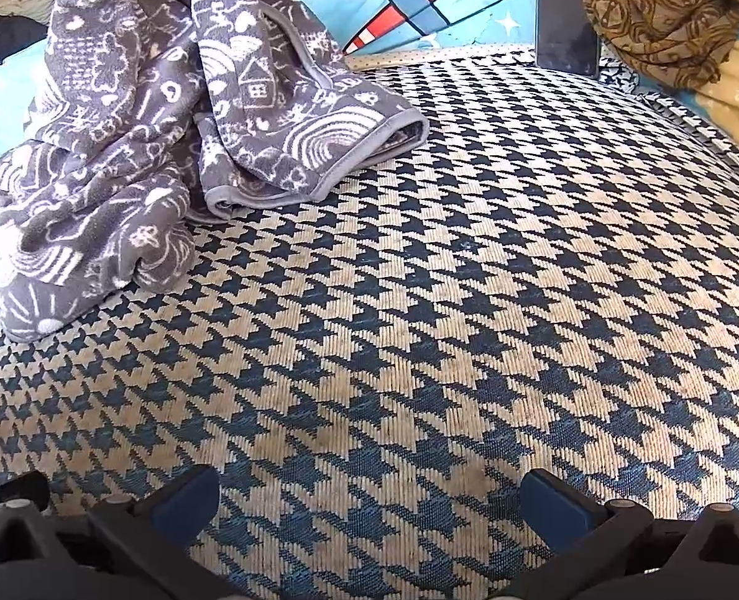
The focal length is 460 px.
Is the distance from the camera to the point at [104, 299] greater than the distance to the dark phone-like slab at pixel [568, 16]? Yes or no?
No.
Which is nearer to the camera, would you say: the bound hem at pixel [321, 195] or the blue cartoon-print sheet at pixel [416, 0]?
The bound hem.
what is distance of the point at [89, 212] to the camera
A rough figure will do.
24 centimetres.
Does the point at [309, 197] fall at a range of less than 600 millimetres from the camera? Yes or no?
Yes.
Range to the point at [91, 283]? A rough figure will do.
23 centimetres.
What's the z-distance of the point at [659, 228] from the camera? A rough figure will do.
22 centimetres.
